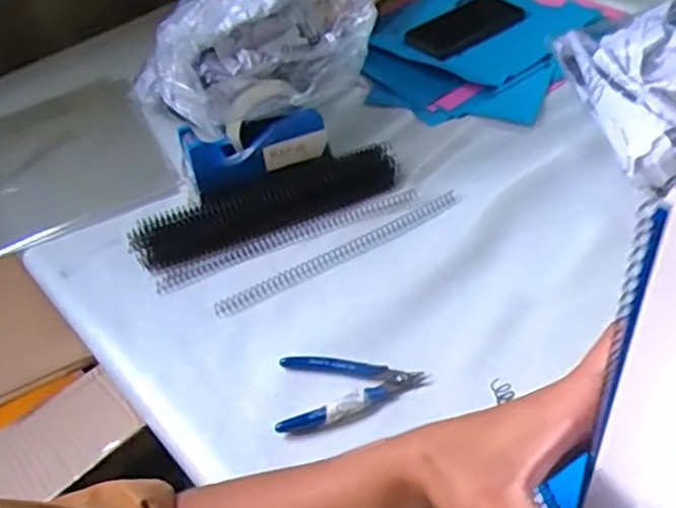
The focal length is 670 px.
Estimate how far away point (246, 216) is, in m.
0.71
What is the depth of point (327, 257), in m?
0.67
